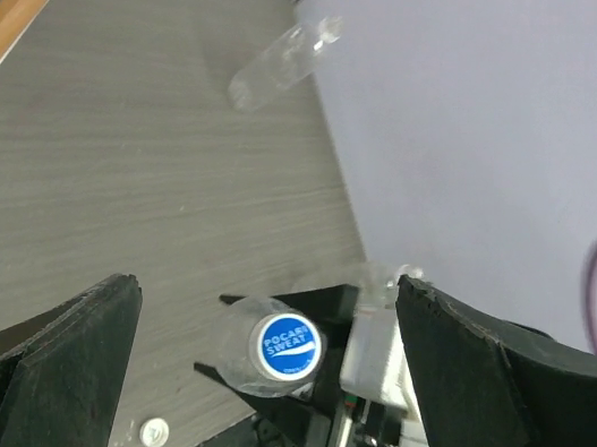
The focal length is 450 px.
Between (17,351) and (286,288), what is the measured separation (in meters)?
0.61

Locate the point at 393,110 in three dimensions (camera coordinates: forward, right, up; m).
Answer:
(0.825, 0.173, 0.206)

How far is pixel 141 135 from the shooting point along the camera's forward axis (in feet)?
1.88

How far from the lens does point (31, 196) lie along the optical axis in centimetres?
45.7

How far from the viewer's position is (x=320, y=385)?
264 mm

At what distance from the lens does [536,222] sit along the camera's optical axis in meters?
0.69

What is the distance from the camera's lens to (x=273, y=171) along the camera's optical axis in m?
0.73

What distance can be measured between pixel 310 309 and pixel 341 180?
0.60 meters

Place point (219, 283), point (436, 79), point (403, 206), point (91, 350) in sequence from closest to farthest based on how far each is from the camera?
point (91, 350) → point (219, 283) → point (436, 79) → point (403, 206)

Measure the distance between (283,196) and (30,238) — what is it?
15.28 inches

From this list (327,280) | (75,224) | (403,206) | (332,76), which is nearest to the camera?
(75,224)

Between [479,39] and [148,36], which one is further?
[479,39]

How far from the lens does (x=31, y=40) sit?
0.50 m

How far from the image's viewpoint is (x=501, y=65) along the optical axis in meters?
0.70

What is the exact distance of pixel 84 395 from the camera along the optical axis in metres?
0.10

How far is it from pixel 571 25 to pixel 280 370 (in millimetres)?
678

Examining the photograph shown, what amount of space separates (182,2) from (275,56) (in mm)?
189

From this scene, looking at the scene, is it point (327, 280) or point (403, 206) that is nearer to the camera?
point (327, 280)

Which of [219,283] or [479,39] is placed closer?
[219,283]

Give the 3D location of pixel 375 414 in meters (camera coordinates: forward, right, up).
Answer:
(0.233, 0.040, -0.101)

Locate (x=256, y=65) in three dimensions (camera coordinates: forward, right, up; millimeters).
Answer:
(657, -62, 233)

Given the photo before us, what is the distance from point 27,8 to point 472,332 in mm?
595

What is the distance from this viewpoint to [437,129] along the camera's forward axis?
2.541 feet
